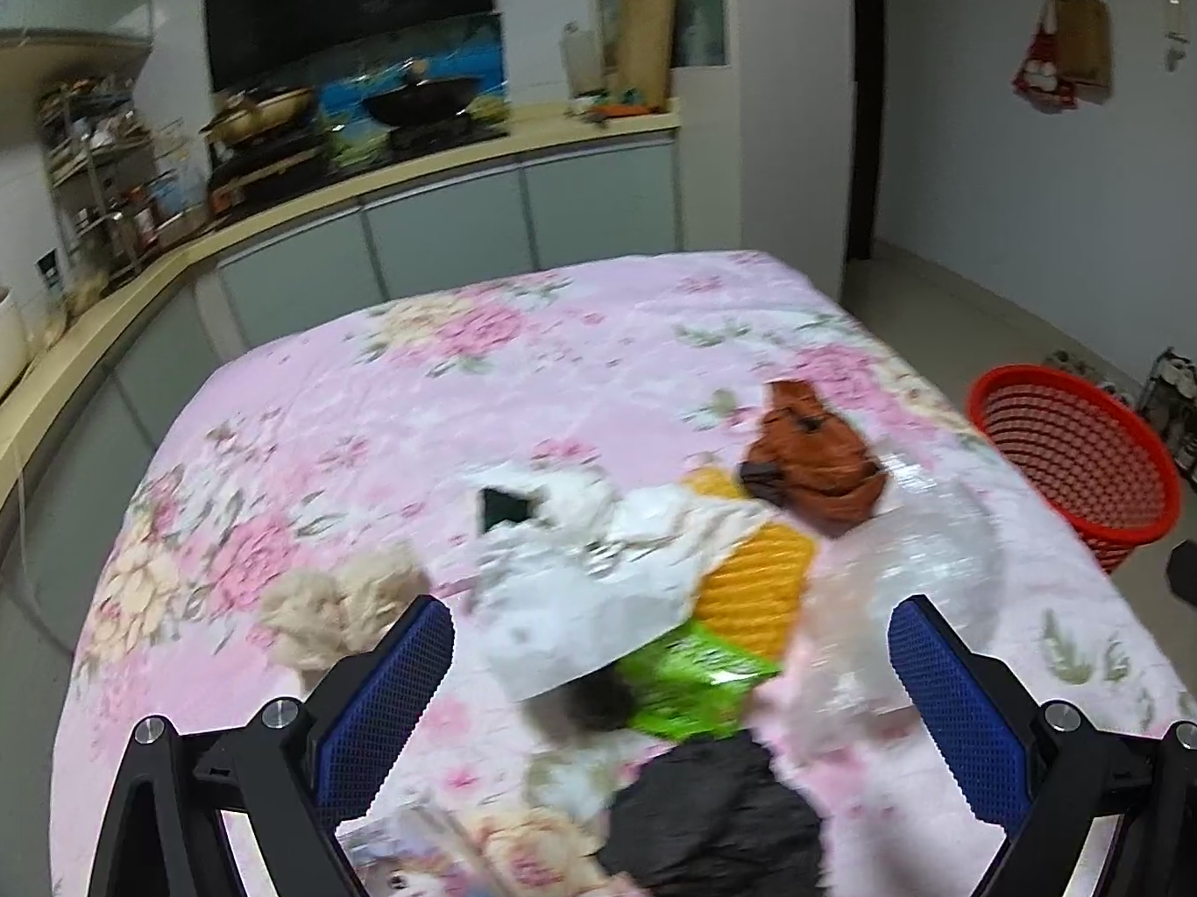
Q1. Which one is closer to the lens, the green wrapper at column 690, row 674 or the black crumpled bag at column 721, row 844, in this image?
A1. black crumpled bag

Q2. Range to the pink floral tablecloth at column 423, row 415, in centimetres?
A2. 35.9

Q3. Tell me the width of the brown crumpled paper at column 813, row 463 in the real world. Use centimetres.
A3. 7.1

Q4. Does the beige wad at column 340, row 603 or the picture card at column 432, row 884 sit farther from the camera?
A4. beige wad

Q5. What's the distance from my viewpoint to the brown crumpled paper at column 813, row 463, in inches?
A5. 9.8

